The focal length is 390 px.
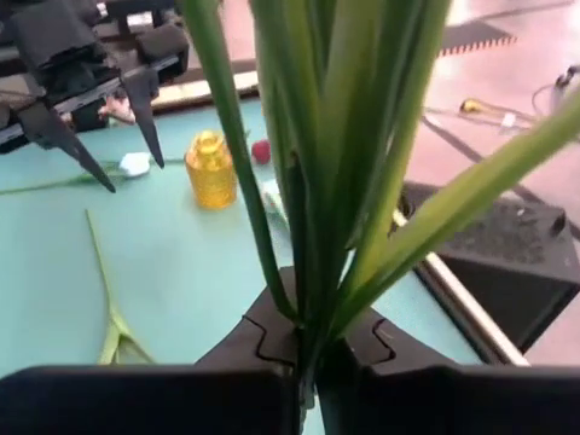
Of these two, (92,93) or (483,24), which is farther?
(483,24)

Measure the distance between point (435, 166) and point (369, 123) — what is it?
2187mm

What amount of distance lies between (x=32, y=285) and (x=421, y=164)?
1.973m

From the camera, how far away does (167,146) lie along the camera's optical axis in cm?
67.7

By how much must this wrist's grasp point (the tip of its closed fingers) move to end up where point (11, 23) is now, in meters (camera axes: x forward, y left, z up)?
(0.196, 0.232, 0.178)

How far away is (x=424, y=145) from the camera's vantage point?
88.71 inches

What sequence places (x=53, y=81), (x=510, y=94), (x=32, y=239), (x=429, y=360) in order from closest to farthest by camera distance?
(x=429, y=360)
(x=53, y=81)
(x=32, y=239)
(x=510, y=94)

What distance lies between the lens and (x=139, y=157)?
0.615 m

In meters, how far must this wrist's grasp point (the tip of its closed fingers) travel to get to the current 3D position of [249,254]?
0.408

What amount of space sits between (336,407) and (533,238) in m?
0.996

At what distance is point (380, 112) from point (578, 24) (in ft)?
14.774

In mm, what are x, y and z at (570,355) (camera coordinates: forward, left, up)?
(1349, -934, -461)

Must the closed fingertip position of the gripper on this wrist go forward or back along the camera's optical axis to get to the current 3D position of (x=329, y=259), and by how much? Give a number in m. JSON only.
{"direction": "back", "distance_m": 0.028}

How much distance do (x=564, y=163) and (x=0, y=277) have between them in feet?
8.233

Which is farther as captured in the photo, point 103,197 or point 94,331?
point 103,197

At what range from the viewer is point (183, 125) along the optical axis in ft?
2.360

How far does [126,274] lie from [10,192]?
0.283 m

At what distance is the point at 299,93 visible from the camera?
0.229 ft

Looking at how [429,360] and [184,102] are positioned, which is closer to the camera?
[429,360]

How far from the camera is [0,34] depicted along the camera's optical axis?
33.14 inches

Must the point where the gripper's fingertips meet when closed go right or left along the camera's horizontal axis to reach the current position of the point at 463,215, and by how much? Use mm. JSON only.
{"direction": "right", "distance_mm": 29}

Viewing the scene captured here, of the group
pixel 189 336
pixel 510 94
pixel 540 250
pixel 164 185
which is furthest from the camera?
pixel 510 94

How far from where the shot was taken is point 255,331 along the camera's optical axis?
69 millimetres

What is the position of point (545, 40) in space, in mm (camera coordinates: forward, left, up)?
(3278, -2063, 1434)

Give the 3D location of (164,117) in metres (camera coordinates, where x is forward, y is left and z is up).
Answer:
(0.738, 0.240, 0.191)

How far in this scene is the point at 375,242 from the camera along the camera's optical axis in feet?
0.260

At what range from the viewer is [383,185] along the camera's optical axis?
0.249 feet
